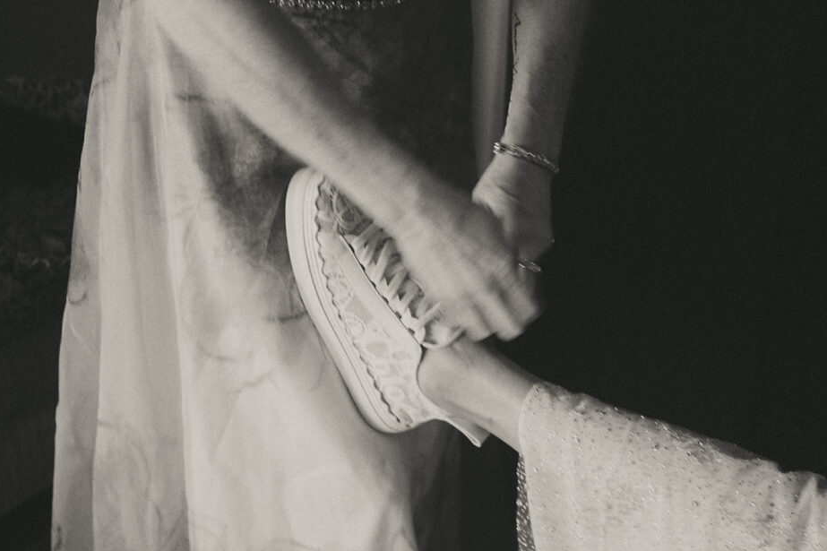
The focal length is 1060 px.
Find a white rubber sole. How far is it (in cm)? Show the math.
Pixel: (327, 308)
Opposite edges: (288, 185), (409, 426)
Size in the image = sqrt((409 - 288)**2 + (426 - 185)**2) = 270 px
True size ~ 22.5 cm
Depth = focal length * true size / size in the image = 1060 * 22.5 / 270 = 88.3 cm
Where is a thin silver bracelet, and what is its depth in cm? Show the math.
Pixel: (525, 155)
Opposite edges: (493, 144), (558, 167)
Size in the image = sqrt((558 - 493)**2 + (167 - 144)**2) = 69 px
True size ~ 5.8 cm
Depth = focal length * true size / size in the image = 1060 * 5.8 / 69 = 89.1 cm
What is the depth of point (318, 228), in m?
0.86
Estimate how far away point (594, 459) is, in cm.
76.5
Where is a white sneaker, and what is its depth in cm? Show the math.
Pixel: (366, 305)
Opposite edges: (297, 173), (473, 443)
Size in the image = sqrt((473 - 297)**2 + (443 - 173)**2) = 322 px
True size ~ 26.2 cm
Depth = focal length * true size / size in the image = 1060 * 26.2 / 322 = 86.2 cm
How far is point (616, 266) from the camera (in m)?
1.00
